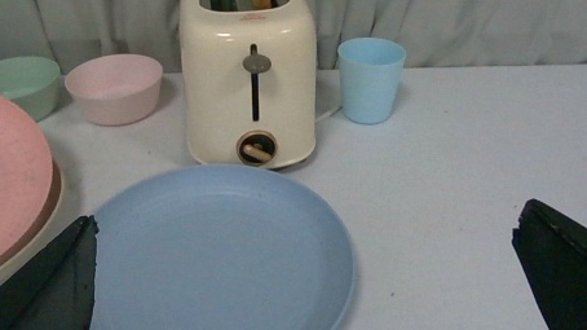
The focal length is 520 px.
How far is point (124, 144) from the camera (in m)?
0.588
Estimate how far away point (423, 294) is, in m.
0.401
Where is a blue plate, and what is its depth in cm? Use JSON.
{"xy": [226, 264], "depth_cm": 42.1}
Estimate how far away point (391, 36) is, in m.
0.695
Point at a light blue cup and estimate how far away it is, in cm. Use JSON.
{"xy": [365, 77], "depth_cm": 57.9}
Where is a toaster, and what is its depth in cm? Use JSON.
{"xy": [250, 61], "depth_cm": 44.8}
